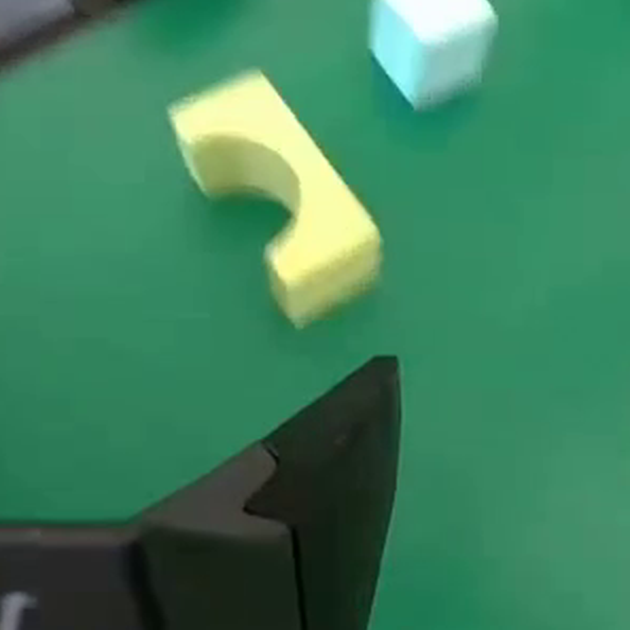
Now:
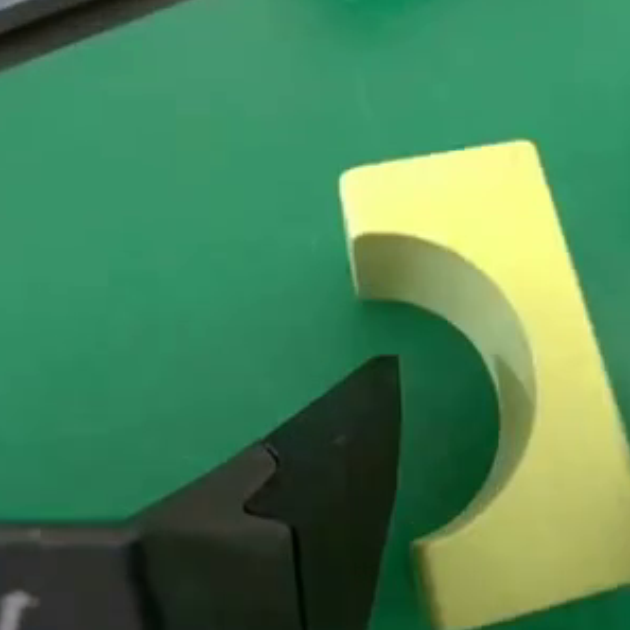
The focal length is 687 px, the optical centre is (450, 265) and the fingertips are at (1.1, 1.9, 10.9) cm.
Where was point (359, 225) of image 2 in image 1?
[190, 133]
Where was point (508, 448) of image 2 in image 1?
[294, 218]
